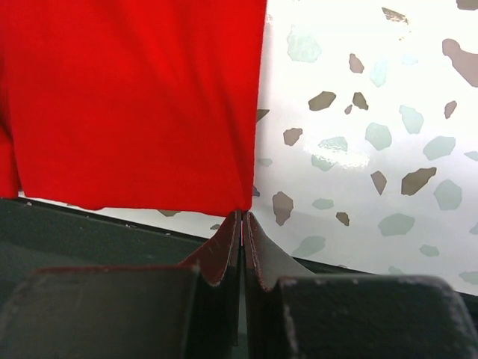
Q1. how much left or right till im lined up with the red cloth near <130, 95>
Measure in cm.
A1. left 5.7 cm

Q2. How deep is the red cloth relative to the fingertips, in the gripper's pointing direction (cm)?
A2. 4.8 cm

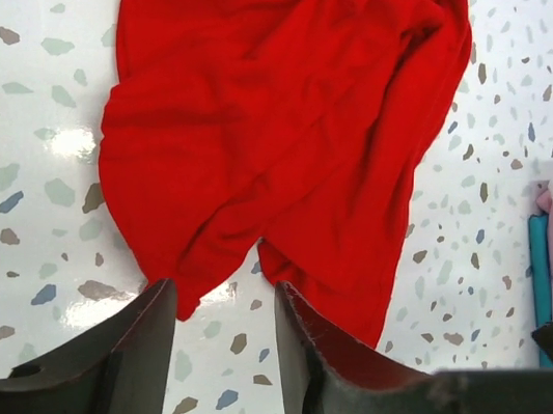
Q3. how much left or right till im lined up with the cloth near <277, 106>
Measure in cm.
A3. right 3.0 cm

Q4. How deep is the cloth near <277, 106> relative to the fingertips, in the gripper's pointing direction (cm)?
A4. 16.1 cm

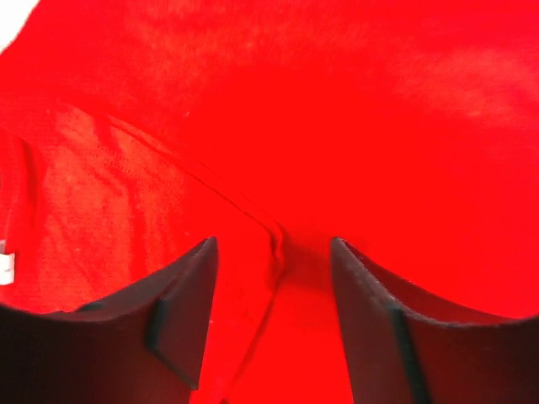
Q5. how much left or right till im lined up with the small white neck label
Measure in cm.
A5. left 17.5 cm

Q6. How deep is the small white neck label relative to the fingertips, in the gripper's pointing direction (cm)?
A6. 2.9 cm

